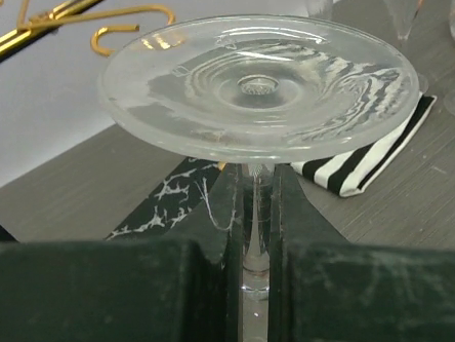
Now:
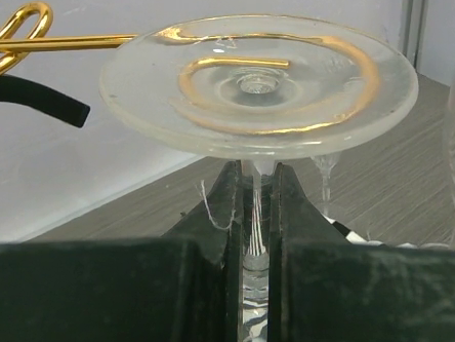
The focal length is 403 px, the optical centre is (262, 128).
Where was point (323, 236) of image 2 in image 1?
on the gripper
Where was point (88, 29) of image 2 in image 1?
out of view
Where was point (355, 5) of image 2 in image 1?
out of view
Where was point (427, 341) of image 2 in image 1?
on the gripper
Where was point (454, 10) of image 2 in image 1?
out of view
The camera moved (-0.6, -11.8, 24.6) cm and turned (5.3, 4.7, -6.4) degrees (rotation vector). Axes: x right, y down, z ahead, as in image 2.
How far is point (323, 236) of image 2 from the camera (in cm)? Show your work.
Match in image 1: it moves with the camera, so can't triangulate
Estimated depth ≈ 8.2 cm
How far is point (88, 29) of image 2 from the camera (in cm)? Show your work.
Match in image 1: out of view, so can't triangulate
Estimated depth ≈ 41.0 cm
